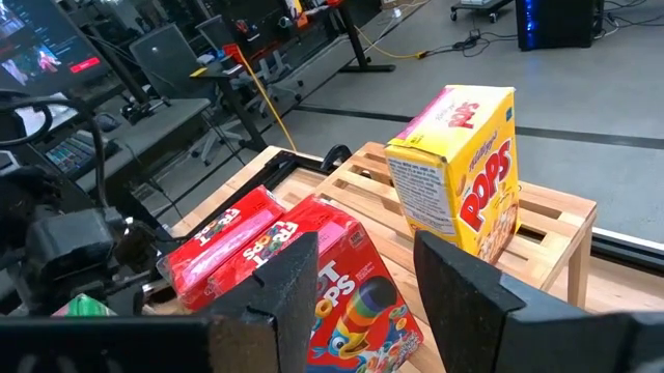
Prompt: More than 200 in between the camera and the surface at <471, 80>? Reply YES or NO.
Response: NO

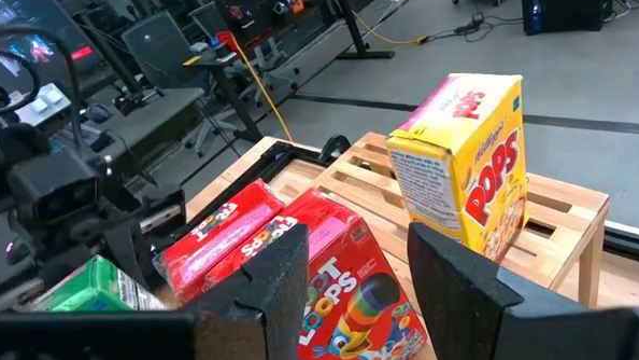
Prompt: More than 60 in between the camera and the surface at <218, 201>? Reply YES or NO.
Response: NO

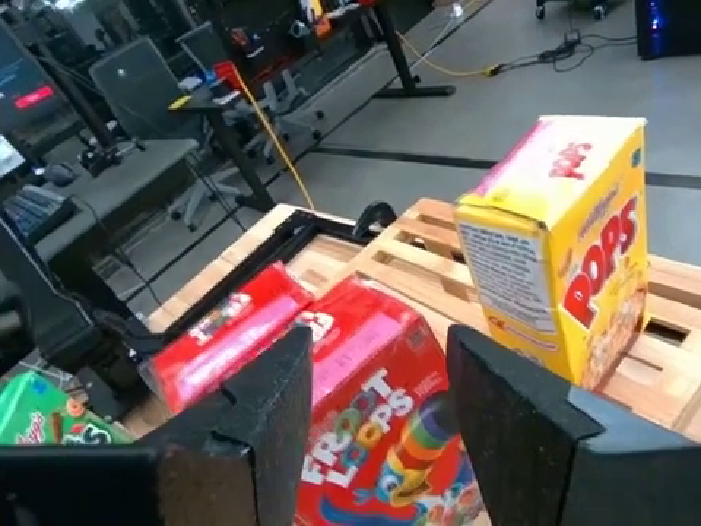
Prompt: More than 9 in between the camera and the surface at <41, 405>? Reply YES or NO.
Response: YES

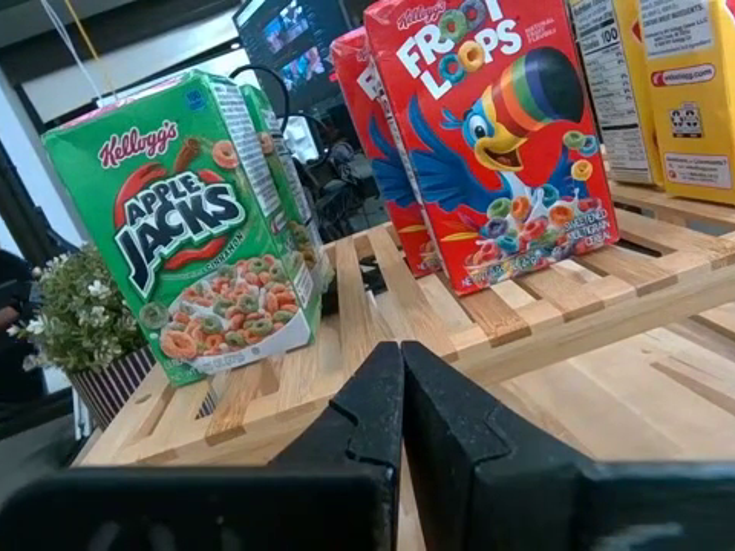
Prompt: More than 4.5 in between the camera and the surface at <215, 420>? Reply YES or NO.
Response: YES

